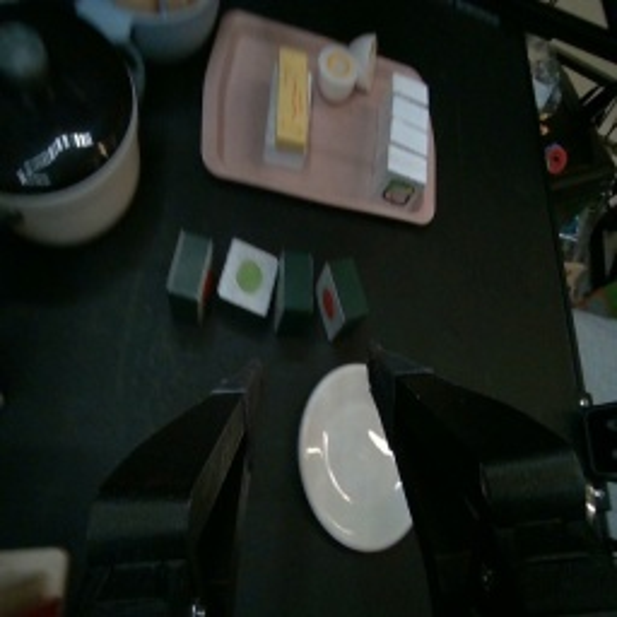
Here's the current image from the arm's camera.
Q1. Need depth of the tray at column 242, row 97 from the camera.
A1. 13.4 inches

Q2. Depth comparison between the spot at column 560, row 516 and the spot at column 30, row 369: which is farther?
A2. The spot at column 30, row 369

Q3. What's the depth of the spot at column 447, row 338 in this frame?
A3. 13.1 inches

Q4. How far is the spot at column 109, row 225 from me, looking through this camera?
A4. 10.8 inches

